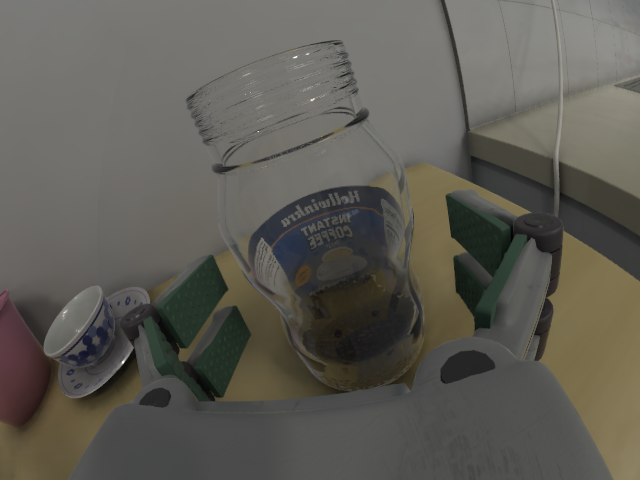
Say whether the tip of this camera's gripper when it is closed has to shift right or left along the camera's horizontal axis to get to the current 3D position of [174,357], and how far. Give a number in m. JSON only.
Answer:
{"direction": "left", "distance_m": 0.051}

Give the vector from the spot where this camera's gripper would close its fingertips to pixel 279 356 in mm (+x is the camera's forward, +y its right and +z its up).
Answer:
(57, -36, -64)

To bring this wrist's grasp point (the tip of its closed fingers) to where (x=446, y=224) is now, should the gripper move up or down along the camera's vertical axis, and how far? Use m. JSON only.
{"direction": "up", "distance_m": 0.031}

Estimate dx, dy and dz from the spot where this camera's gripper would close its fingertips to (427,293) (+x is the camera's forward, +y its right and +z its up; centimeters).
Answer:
(6.1, 6.8, -2.1)

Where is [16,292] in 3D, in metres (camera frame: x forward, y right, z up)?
(0.246, -0.459, -0.079)

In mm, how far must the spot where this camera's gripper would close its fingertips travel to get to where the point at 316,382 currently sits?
79

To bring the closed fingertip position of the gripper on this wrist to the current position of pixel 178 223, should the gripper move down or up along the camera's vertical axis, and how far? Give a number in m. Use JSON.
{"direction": "up", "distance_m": 0.036}

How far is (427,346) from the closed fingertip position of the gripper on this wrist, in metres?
0.080

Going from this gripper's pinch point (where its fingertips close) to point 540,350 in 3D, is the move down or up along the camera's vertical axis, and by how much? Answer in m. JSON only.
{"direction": "down", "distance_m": 0.021}

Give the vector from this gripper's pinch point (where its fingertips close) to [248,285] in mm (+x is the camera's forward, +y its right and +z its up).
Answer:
(132, -75, -26)

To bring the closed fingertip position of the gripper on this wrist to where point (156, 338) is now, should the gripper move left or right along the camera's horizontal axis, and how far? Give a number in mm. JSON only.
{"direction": "left", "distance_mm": 54}

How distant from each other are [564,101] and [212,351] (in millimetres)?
718

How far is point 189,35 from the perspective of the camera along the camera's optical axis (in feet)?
0.706

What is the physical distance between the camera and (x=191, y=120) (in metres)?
0.260

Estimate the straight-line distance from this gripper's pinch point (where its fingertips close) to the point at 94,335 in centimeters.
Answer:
24.0

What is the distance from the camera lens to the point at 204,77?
243mm

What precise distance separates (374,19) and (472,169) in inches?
11.15

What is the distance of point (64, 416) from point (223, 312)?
26.8cm

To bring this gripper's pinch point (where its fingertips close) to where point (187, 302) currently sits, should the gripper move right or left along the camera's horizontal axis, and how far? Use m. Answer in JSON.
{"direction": "left", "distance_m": 0.061}

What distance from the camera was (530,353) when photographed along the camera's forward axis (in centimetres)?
6.4
